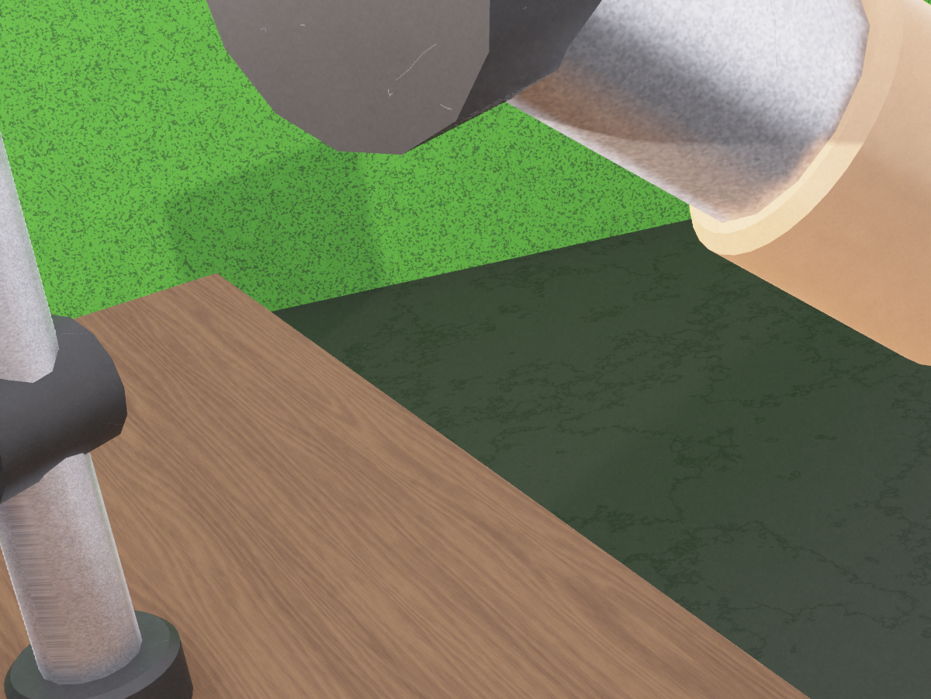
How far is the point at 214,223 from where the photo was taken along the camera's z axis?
344.7cm

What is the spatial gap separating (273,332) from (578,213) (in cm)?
239.3

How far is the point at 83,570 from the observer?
2.482 feet

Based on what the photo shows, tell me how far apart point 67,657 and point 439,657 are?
0.172m

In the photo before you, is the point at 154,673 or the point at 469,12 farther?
the point at 154,673

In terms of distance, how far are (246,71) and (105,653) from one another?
20.96 inches

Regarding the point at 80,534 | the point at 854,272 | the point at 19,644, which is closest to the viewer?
the point at 854,272

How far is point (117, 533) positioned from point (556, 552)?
268 mm

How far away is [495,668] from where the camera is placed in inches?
31.21

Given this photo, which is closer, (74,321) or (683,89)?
(683,89)

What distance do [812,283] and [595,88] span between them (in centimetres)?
5.9

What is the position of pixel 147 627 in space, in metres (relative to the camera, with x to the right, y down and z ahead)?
(-0.151, 0.132, 0.809)

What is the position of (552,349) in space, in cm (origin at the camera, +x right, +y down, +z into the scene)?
(16.0, -0.1, 311.7)

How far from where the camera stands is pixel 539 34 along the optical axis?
0.874 feet

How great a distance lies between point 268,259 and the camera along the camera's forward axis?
3.495 m

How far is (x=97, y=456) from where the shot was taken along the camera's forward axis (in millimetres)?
1086

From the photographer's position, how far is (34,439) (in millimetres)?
716

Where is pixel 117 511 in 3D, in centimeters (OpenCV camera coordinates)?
(-20.6, 9.6, 100.8)

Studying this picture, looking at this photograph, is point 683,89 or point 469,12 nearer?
point 469,12

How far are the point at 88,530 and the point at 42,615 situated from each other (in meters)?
0.045

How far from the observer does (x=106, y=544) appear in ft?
2.514

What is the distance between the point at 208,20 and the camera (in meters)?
3.300

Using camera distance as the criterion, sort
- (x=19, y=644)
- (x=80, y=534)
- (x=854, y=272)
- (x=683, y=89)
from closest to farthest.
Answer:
(x=683, y=89) < (x=854, y=272) < (x=80, y=534) < (x=19, y=644)
